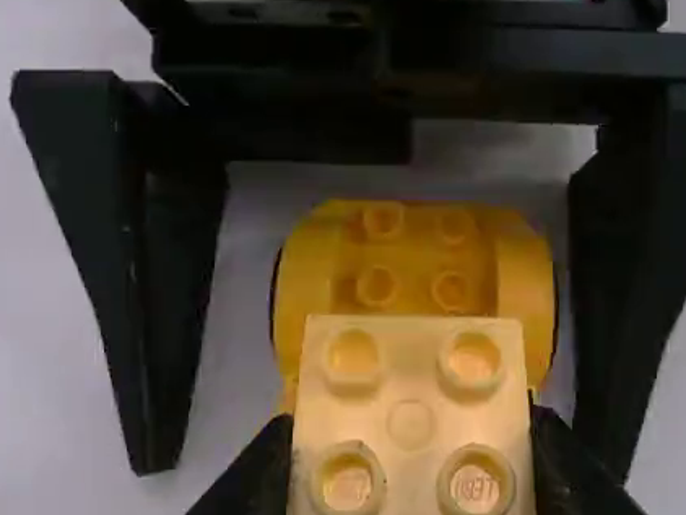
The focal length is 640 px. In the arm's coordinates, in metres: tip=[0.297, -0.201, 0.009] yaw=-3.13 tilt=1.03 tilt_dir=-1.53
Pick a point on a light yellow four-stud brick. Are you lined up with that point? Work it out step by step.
Light yellow four-stud brick: at (412, 478)
Spot straight below the gripper: (413, 445)
Gap right in the picture ≈ 0.000 m
Gap up in the picture ≈ -0.007 m
Picture right, in the arm's axes = (cos(yaw), sin(yaw)) = (cos(-3.13), sin(-3.13)) = (-1.000, -0.012)
Picture up, in the arm's axes = (-sin(yaw), cos(yaw)) = (0.012, -1.000)
Move = gap right × picture right + gap up × picture up = 0.000 × (-1.000, -0.012) + (-0.007) × (0.012, -1.000) = (0.000, 0.007) m
Target = tip + move = (0.297, -0.201) + (0.000, 0.007) = (0.297, -0.194) m
Length of the move = √(0.000² + 0.007²) = 0.007 m
Lined up (within 0.02 m)? 0.007 < 0.02, so yes
